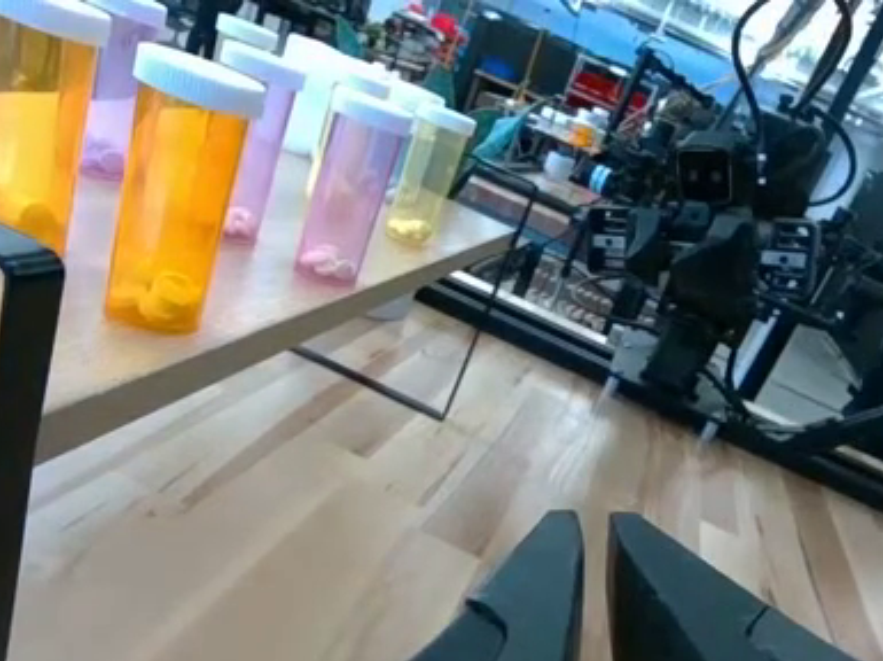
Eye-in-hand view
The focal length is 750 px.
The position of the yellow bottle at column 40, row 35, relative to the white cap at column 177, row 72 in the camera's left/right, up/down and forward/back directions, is 35 millimetres to the left, 13 millimetres up and 9 millimetres forward.
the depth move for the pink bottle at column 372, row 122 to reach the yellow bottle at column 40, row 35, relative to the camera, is closer
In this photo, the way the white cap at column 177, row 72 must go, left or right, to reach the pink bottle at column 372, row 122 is right.
